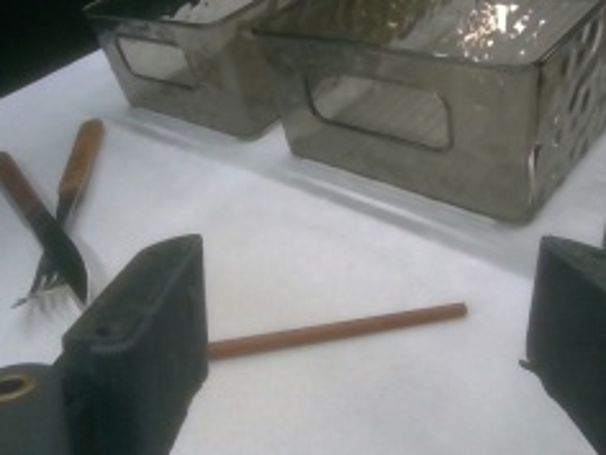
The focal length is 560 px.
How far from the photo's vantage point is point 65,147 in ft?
1.345

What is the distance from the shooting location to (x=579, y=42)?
217 millimetres

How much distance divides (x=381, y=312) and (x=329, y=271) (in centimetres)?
3.5

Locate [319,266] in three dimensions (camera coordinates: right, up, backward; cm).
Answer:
(0.8, -1.8, -25.6)

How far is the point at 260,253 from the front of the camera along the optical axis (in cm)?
27.3

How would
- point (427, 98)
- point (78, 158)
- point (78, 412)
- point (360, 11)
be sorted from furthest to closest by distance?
1. point (78, 158)
2. point (360, 11)
3. point (427, 98)
4. point (78, 412)

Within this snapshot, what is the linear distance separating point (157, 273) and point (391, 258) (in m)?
0.176

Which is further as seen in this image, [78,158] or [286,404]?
[78,158]

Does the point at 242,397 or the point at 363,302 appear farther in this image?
the point at 363,302

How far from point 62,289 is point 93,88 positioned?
0.255m

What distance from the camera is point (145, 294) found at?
7.9 cm

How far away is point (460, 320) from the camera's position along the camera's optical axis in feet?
0.705

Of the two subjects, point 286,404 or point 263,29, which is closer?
point 286,404

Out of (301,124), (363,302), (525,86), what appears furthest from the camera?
(301,124)

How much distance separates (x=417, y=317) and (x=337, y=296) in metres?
0.037

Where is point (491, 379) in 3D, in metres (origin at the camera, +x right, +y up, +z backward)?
(0.066, -0.053, -0.193)

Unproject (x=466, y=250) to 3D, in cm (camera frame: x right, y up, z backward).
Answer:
(7.2, -1.0, -24.3)

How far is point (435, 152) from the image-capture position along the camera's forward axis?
9.84 inches

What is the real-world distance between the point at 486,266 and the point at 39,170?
30.9 centimetres

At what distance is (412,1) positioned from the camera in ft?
1.249

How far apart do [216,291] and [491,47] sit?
25.5 cm

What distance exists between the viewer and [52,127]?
441 millimetres

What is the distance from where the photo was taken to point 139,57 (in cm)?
38.4
